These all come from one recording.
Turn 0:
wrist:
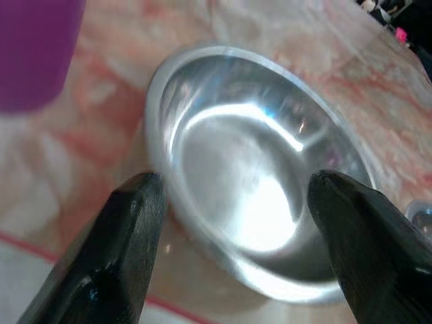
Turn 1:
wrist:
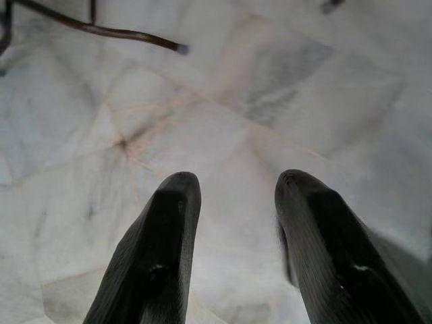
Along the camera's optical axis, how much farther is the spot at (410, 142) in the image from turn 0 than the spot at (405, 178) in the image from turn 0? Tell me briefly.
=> 7.4 cm more distance.
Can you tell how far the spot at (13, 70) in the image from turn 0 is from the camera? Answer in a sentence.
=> Its depth is about 11.8 cm.
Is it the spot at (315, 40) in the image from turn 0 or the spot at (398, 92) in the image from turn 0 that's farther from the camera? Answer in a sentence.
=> It would be the spot at (398, 92) in the image from turn 0.
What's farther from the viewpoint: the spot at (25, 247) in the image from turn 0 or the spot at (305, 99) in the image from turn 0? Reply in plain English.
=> Looks like the spot at (305, 99) in the image from turn 0.
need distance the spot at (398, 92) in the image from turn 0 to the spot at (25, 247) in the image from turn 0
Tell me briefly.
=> Roughly 59.0 cm in a straight line.
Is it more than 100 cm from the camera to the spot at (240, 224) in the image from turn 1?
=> no
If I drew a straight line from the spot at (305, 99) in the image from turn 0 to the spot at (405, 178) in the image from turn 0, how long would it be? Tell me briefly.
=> Best guess: 20.6 cm.
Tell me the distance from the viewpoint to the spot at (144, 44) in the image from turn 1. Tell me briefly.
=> Around 80.8 cm.
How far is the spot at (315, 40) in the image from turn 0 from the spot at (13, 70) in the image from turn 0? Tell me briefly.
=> approx 42.4 cm
